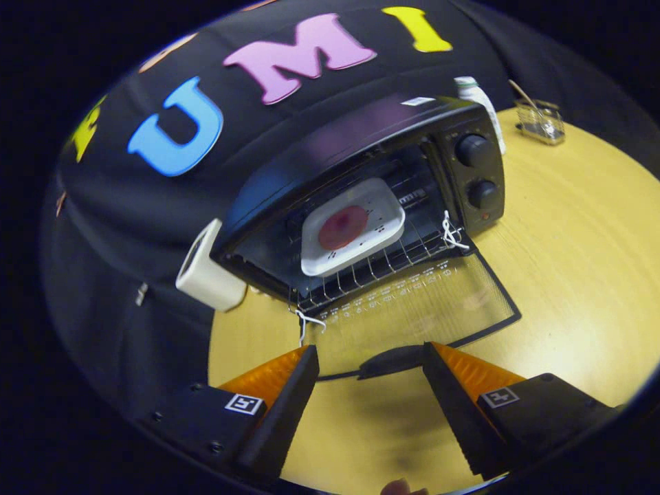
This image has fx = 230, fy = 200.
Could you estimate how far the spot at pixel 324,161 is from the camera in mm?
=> 190
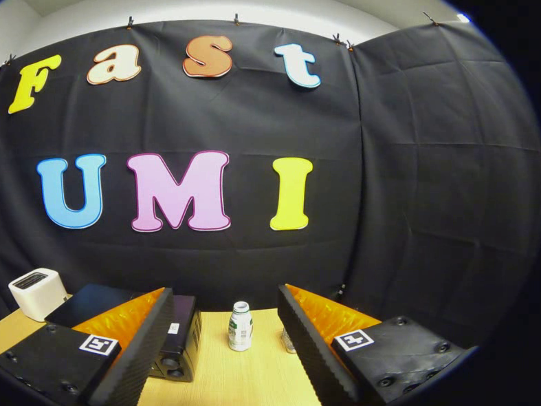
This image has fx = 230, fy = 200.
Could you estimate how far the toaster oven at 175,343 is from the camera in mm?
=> 301
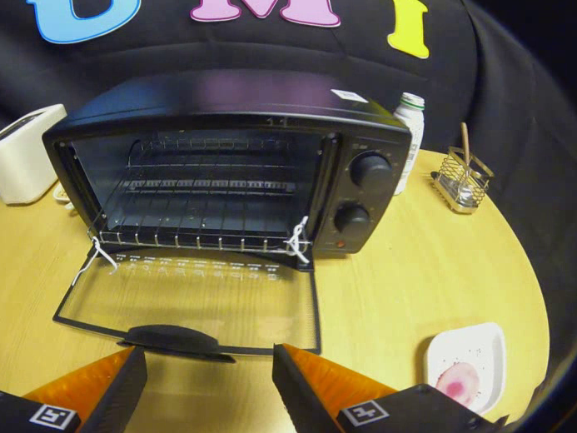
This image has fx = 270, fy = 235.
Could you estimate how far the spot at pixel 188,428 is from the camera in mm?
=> 161
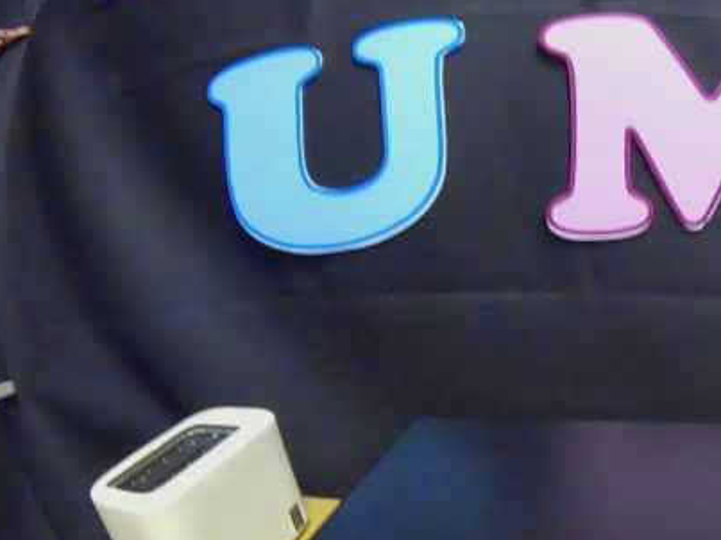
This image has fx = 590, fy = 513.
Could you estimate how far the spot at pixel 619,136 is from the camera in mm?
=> 608
